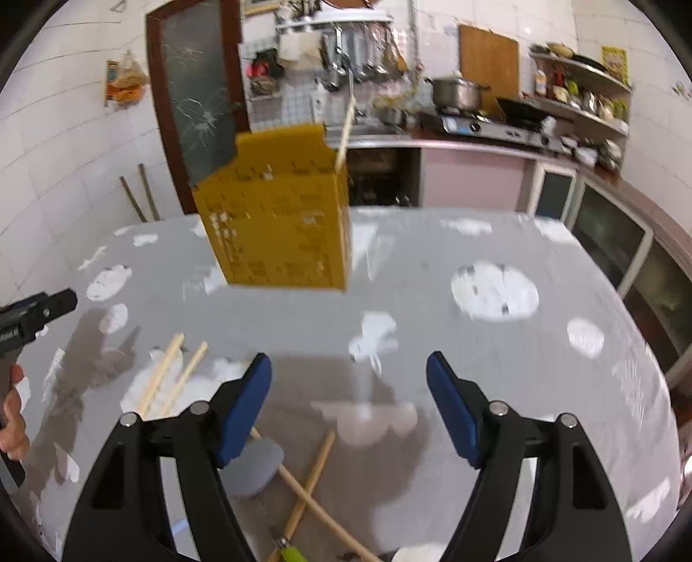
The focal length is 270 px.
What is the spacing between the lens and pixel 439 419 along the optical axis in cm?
17.6

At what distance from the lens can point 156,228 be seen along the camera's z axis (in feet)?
1.506

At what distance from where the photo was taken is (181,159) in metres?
1.342

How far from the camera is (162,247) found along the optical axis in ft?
1.292

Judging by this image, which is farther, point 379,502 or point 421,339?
point 421,339

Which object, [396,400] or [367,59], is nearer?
[396,400]

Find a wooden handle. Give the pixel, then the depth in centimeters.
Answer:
(301, 491), 13.9 centimeters

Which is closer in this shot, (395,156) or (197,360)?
(197,360)

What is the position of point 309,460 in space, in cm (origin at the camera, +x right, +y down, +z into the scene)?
(-2.7, 12.6, 16.0)

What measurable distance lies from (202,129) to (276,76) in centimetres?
58.0

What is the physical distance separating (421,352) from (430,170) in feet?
3.154

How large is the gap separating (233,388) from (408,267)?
0.261 metres

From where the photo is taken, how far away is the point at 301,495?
13.7 cm

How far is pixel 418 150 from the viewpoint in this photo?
924 millimetres

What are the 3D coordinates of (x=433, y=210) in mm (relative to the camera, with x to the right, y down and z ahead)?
(139, -118, 402)

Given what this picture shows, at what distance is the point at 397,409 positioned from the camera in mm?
186

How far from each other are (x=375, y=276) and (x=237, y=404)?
0.244 m

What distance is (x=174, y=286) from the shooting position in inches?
12.35
